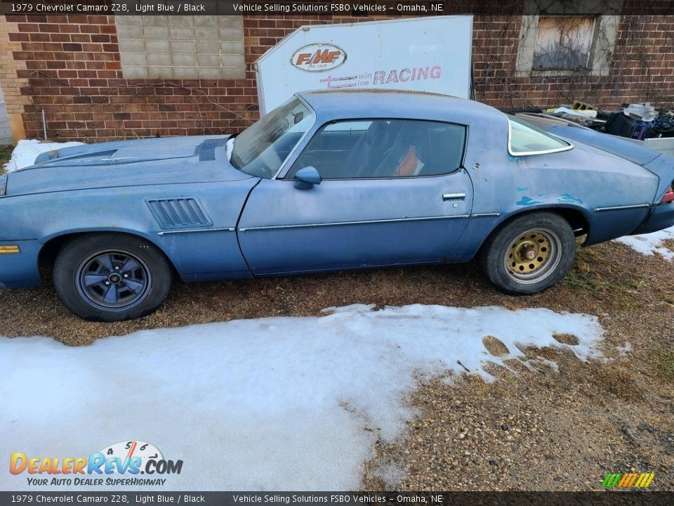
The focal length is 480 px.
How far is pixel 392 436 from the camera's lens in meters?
2.42

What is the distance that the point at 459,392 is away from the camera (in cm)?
275

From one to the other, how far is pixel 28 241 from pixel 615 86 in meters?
10.3

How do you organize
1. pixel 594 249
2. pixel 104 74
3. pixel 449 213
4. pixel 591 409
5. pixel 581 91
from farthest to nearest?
pixel 581 91 > pixel 104 74 > pixel 594 249 > pixel 449 213 > pixel 591 409

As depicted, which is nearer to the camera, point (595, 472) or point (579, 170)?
point (595, 472)

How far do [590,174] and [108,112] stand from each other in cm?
723

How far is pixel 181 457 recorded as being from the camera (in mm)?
2234

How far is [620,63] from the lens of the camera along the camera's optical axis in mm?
9234

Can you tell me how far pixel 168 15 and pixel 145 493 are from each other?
7342 millimetres

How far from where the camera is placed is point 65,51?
7375 mm

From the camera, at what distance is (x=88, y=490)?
2.09 metres

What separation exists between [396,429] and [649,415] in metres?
1.46

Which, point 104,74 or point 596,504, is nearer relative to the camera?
point 596,504

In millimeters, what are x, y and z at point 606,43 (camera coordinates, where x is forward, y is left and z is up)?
(9070, -5119, 3971)

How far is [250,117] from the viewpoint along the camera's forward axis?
8258 mm

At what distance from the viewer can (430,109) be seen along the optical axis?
344cm

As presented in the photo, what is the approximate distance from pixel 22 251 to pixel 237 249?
4.26ft

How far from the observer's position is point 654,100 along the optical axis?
9.62 meters

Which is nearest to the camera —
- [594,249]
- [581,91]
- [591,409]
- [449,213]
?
[591,409]

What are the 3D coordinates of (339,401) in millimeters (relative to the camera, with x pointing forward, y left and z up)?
(2625, -14, -817)

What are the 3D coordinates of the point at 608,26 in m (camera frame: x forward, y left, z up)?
(8.97, -5.10, 4.26)

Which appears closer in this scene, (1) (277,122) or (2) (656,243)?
(1) (277,122)

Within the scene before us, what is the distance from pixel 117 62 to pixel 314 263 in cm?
612
